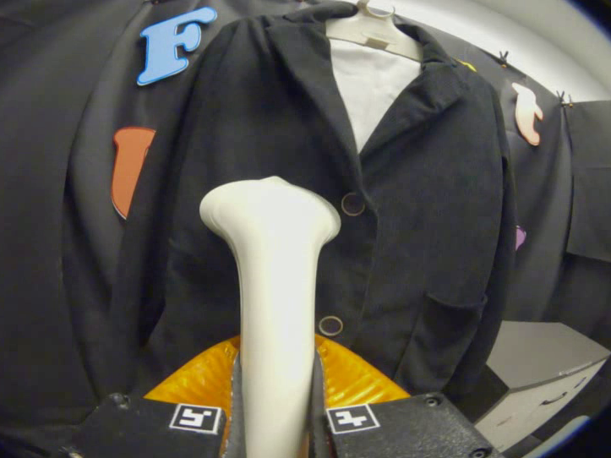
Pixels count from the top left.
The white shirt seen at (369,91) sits 248mm from the camera.
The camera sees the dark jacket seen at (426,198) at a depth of 243mm.
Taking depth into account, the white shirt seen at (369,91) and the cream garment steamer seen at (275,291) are 251mm apart.
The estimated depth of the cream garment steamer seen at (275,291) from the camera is 120mm.
